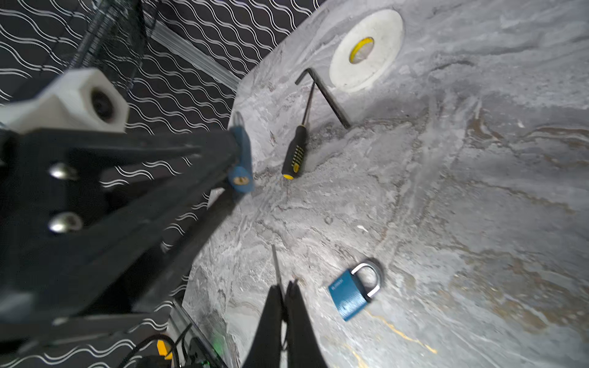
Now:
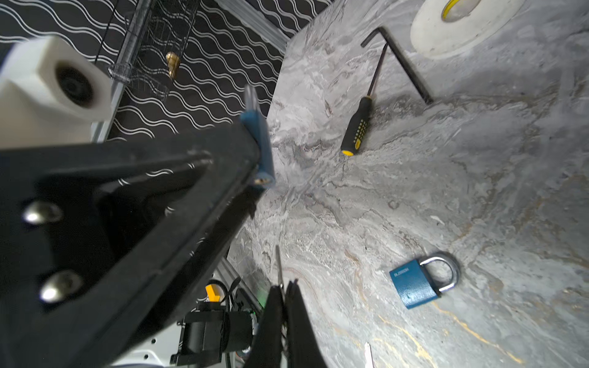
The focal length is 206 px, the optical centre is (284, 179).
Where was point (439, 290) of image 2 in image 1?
[368, 295]
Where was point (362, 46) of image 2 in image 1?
[296, 84]
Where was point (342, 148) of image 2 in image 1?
[283, 173]
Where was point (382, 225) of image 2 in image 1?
[321, 242]
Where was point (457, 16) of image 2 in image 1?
[359, 59]
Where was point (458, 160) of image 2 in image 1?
[372, 173]
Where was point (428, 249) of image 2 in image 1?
[358, 257]
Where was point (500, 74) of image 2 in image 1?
[392, 101]
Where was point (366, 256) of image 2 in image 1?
[310, 275]
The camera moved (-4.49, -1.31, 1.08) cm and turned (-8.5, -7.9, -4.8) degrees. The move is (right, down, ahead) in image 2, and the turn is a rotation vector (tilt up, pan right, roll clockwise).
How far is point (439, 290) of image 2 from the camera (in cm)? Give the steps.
In image 1: (368, 295)
Lens distortion: small, but non-square pixels can throw off triangulation
Estimated depth ≈ 20.0 cm
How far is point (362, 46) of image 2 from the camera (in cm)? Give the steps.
In image 1: (296, 84)
Lens distortion: small, but non-square pixels can throw off triangulation
Estimated depth ≈ 39.1 cm
